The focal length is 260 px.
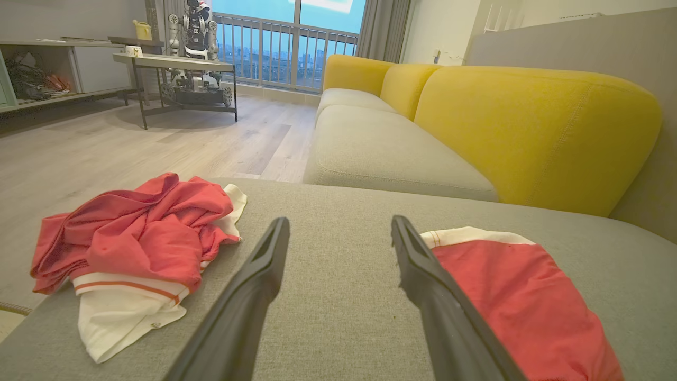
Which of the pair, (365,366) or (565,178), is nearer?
(365,366)

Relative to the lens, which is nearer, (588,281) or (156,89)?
(588,281)

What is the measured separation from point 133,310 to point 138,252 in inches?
1.92

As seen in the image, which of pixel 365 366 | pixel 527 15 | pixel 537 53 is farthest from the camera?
pixel 527 15

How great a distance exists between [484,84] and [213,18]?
3.908m

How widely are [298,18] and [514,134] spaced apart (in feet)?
12.177

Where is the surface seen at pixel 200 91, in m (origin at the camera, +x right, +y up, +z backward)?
(-1.433, 1.149, -2.643)

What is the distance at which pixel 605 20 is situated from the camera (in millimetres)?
815

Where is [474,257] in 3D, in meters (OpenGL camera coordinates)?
(0.139, -0.058, -0.266)

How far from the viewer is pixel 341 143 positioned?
2.767 feet

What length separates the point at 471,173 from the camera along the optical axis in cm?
80.4

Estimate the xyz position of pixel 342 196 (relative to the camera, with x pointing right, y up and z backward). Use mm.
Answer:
(7, 10, -470)

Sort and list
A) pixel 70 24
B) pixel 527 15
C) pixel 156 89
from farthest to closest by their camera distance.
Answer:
pixel 156 89
pixel 70 24
pixel 527 15

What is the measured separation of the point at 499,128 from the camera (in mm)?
843

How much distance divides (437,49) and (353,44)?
1789 mm

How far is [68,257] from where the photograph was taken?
23.6cm

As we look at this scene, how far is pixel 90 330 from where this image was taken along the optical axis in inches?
7.62

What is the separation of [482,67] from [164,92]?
107.51 inches

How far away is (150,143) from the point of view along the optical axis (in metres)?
1.579

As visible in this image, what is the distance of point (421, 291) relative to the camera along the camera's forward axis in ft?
0.258

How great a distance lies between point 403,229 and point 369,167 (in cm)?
63.6

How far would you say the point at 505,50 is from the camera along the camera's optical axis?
4.435 ft

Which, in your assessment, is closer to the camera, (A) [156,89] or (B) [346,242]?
(B) [346,242]
